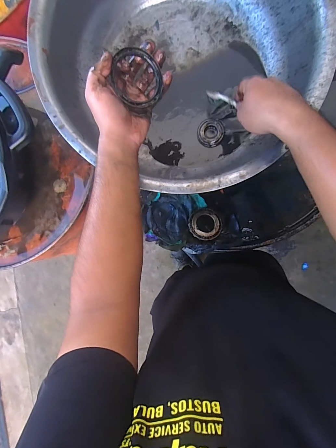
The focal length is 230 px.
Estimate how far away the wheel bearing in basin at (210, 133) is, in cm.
51.5
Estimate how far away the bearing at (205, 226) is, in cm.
49.4
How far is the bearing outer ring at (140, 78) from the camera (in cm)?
34.7
